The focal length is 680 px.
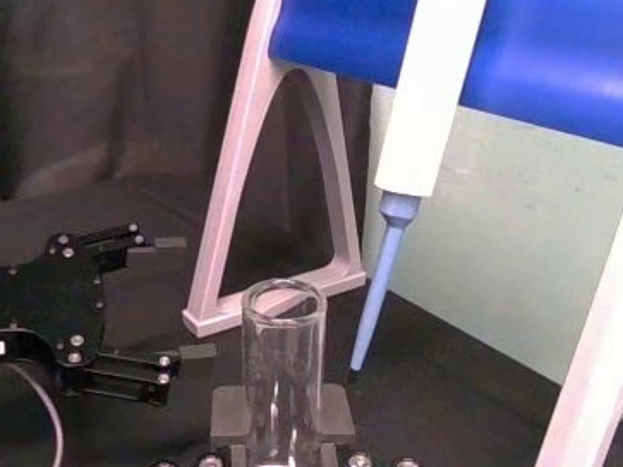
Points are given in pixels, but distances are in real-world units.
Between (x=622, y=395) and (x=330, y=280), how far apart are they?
32.1 cm

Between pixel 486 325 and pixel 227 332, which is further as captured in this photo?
pixel 486 325

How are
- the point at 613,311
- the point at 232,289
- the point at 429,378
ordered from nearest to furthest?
the point at 613,311, the point at 429,378, the point at 232,289

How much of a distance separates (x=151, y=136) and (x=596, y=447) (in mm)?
644

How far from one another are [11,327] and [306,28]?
25.4 centimetres

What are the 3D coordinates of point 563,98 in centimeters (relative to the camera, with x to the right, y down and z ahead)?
(10.6, -5.8, 29.9)

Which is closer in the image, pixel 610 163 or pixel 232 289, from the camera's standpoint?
pixel 232 289

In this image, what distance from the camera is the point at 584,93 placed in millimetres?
292

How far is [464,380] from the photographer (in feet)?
1.600

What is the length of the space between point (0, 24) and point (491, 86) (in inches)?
21.38

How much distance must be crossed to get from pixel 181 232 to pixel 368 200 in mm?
348

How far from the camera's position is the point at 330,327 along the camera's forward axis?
542mm

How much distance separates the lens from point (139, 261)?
15.06 inches

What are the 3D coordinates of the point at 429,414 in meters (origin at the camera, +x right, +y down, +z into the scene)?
(0.075, 0.116, 0.454)

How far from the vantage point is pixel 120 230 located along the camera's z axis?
1.231 ft

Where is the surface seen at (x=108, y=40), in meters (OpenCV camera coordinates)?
(-0.229, -0.219, 0.736)

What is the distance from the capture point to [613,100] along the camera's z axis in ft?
0.926

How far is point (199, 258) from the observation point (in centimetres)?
50.9

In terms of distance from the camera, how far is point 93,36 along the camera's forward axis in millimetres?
724

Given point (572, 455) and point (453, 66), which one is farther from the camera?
point (453, 66)

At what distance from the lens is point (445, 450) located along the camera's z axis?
0.425 m

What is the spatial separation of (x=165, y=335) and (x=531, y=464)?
0.260 m

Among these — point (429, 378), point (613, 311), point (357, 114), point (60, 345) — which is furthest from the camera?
point (357, 114)
